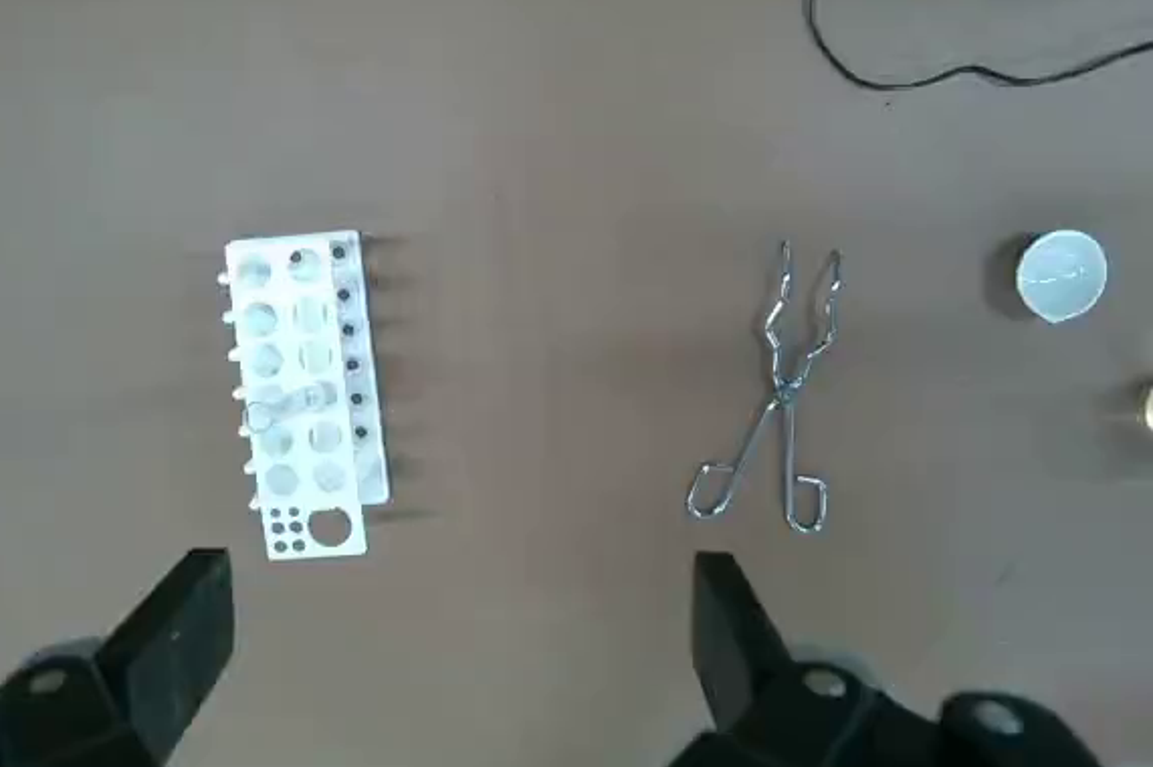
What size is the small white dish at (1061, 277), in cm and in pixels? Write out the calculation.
True size: about 6.8 cm
Edge pixels: (1029, 308), (1096, 241)
Size in pixels = sqrt((1096 - 1029)^2 + (308 - 241)^2) = 95 px
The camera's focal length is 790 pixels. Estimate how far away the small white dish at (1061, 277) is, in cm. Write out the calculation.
Distance from the camera = focal length * true size / size in pixels = 790 * 6.8 / 95 = 56.5 cm
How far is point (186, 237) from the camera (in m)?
0.61
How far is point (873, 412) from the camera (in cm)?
61.9
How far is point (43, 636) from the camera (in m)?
0.67
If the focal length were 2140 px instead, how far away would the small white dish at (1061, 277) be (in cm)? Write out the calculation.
Distance from the camera = focal length * true size / size in pixels = 2140 * 6.8 / 95 = 153.2 cm
